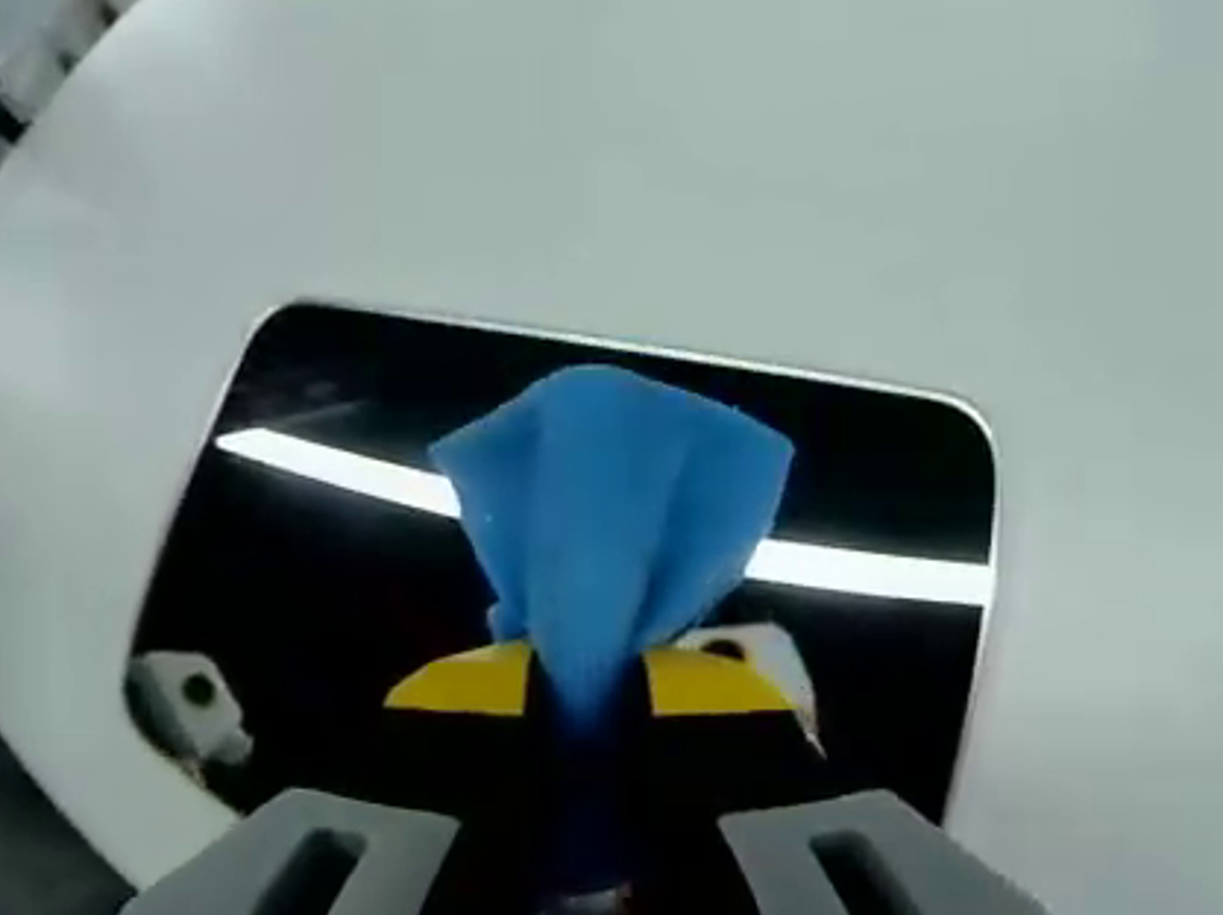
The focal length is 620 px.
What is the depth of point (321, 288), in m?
0.208
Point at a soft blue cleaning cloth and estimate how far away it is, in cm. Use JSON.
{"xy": [617, 491], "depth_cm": 10.8}
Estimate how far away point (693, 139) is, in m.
0.197
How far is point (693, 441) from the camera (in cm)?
11.6
